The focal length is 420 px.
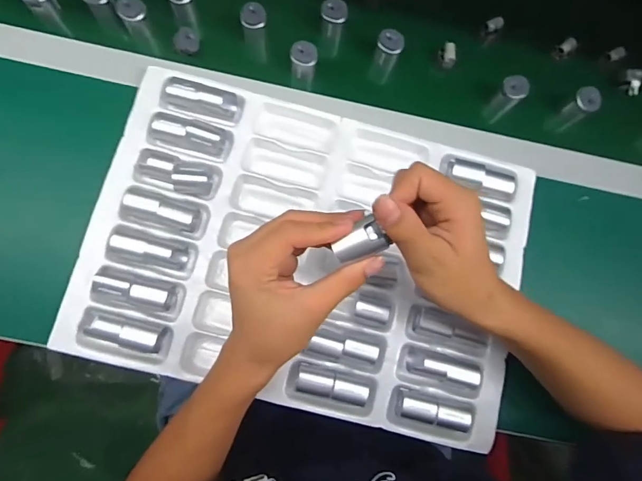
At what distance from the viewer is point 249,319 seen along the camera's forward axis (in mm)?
292

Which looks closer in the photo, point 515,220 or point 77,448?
point 515,220

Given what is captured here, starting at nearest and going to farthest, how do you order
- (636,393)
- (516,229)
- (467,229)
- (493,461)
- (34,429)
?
(467,229) < (636,393) < (493,461) < (516,229) < (34,429)

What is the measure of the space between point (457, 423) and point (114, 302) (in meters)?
0.366

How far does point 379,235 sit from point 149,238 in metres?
0.257

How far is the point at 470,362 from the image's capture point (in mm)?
435

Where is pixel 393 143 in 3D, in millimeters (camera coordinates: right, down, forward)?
(83, -111, 477)

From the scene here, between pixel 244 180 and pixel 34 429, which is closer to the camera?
pixel 244 180

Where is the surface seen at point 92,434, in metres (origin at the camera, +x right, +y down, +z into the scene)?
(-0.586, 0.498, 1.068)

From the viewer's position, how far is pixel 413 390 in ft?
1.412

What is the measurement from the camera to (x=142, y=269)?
1.394 feet

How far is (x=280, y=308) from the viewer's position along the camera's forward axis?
292 millimetres

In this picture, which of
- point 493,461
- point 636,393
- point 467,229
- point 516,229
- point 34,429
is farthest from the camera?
point 34,429

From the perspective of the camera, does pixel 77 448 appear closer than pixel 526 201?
No

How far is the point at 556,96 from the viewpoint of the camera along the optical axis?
566 mm

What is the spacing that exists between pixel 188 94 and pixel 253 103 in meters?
0.069

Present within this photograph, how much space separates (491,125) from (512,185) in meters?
0.133

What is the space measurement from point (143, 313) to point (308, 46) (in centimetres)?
33.8

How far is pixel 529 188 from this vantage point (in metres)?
0.473

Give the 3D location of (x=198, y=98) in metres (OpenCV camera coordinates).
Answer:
(-0.132, -0.153, 0.448)

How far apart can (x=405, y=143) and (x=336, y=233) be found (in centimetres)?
24.1

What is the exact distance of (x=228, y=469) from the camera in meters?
0.405

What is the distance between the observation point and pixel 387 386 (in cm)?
43.2
